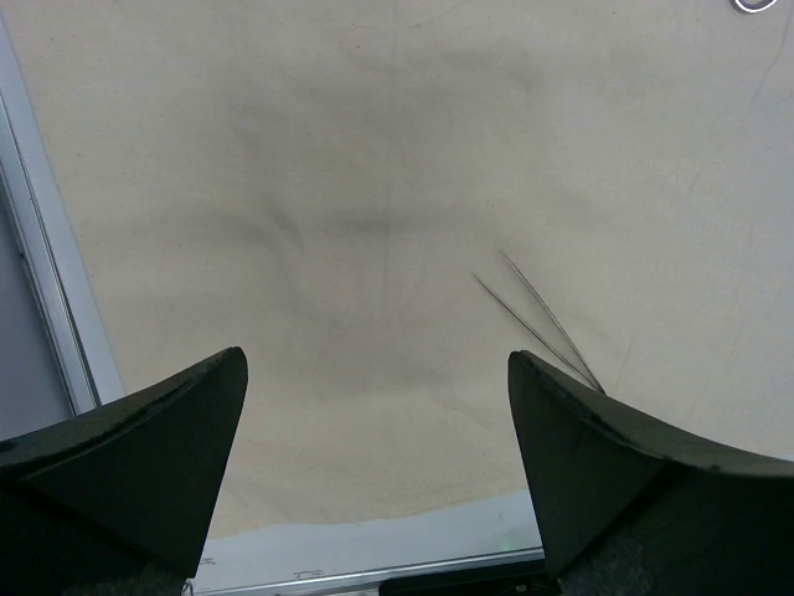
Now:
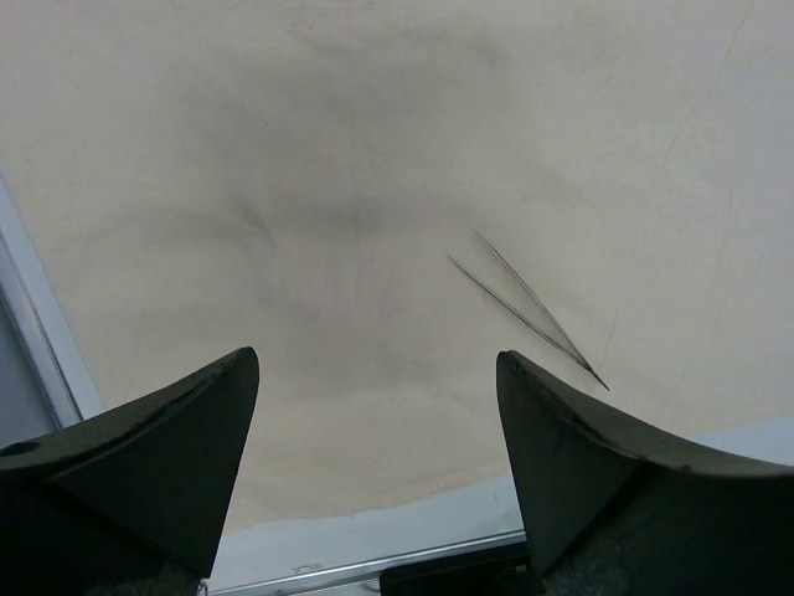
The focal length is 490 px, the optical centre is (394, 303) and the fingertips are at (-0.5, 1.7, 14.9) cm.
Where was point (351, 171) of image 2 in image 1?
[385, 185]
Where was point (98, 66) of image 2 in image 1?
[152, 69]
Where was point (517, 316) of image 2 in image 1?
[534, 335]
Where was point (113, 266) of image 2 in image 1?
[148, 261]
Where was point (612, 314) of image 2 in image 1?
[628, 340]
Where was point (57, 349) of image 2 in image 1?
[84, 339]
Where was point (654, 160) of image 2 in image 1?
[678, 193]
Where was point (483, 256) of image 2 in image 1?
[506, 275]
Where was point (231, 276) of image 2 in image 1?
[259, 278]
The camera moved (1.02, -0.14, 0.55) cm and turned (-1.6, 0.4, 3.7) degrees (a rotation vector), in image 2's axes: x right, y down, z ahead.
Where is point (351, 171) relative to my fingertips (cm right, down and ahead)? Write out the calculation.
Same point in image 1: (385, 185)
Lens distortion: small
Without the rotation = (385, 185) rotated by (1.6, -0.4, -3.7) degrees = (373, 171)
Parallax in x = 373 - 351 = 22 px
Pixels from centre = 373 - 394 = -21 px
Depth = (focal length * move right - pixels from centre * move ahead) / parallax = (490 * 1.02 - (-21) * 0.55) / 22 = (499.8 - (-11.55)) / 22 = 511.35 / 22 = 23.2 cm
Right of the camera = (x - centre x) * depth / focal length = (351 - 394) * 23.2 / 490 = -2.0 cm
Down from the camera = (y - centre y) * depth / focal length = (171 - 303) * 23.2 / 490 = -6.2 cm
Offset = (right, down, depth) - fingertips = (-2.0, -6.2, 23.2) - (-0.5, 1.7, 14.9) = (-1.5, -7.9, 8.3) cm
Between the fingers? no
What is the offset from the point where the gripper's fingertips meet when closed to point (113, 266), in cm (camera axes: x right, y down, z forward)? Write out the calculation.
Same point in image 1: (148, 261)
Lens distortion: small
Without the rotation = (148, 261) rotated by (1.6, -0.4, -3.7) degrees = (140, 263)
Parallax in x = 140 - 113 = 27 px
Pixels from centre = 140 - 394 = -254 px
Depth = (focal length * move right - pixels from centre * move ahead) / parallax = (490 * 1.02 - (-254) * 0.55) / 27 = (499.8 - (-139.7)) / 27 = 639.5 / 27 = 23.7 cm
Right of the camera: about -13.8 cm
Down from the camera: about -1.8 cm
Offset = (right, down, depth) - fingertips = (-13.8, -1.8, 23.7) - (-0.5, 1.7, 14.9) = (-13.3, -3.5, 8.8) cm
Between the fingers? no
